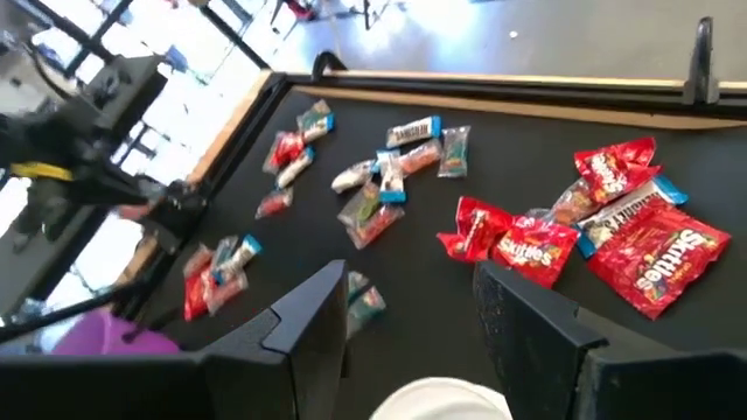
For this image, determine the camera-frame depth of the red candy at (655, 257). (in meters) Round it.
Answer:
About 0.30 m.
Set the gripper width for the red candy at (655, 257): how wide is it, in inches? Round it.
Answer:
About 3 in.
